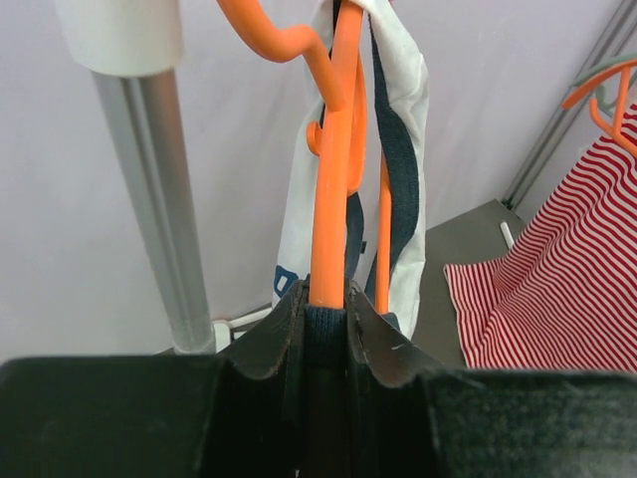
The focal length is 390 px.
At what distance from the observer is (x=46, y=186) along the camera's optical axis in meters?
0.312

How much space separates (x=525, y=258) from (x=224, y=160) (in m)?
0.428

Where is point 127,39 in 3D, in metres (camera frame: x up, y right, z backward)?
(0.045, -0.044, -0.086)

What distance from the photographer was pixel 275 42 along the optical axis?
0.291 ft

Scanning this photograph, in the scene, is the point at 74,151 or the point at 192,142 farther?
the point at 192,142

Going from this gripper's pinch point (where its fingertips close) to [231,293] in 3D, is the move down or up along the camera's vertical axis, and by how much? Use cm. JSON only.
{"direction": "down", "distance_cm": 5.8}

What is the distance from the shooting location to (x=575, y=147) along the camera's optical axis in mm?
706

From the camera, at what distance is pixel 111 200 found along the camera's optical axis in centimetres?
35.2

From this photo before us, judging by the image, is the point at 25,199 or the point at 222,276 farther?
the point at 222,276

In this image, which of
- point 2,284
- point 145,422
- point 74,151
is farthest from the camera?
point 2,284

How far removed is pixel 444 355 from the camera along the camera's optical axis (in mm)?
600

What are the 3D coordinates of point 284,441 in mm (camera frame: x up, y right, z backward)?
(-34, -7, -66)

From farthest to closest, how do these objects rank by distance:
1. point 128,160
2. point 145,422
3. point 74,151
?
point 74,151, point 128,160, point 145,422

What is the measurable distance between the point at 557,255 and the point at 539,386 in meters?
0.516

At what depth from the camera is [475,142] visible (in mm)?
631

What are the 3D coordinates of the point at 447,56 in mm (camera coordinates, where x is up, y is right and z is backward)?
(216, 146, -455)

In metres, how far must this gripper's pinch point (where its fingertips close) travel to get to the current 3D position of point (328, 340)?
0.047

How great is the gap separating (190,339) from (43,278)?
272 millimetres

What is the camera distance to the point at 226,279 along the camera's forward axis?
1.742 ft

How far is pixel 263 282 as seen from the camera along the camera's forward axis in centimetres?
58.6

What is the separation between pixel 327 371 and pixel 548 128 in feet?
2.607

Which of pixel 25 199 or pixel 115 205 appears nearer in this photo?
pixel 25 199

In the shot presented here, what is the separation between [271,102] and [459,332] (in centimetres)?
46.6

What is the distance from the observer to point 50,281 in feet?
1.247

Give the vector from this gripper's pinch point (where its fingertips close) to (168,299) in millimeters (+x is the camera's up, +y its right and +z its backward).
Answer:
(-7, -68, -19)

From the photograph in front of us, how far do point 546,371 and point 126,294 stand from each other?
489mm

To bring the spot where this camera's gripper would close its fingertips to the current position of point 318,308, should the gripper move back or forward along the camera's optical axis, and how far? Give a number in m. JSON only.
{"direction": "back", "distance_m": 0.043}
